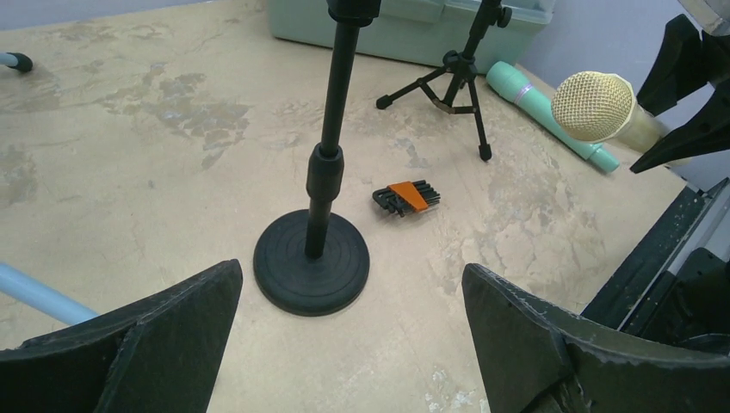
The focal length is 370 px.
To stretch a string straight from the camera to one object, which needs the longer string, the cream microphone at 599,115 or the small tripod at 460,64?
the small tripod
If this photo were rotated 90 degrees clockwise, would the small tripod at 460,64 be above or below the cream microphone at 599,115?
above
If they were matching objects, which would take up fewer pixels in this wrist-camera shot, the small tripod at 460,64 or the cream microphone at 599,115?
the small tripod
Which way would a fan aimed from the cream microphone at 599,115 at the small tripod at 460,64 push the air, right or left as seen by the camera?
left
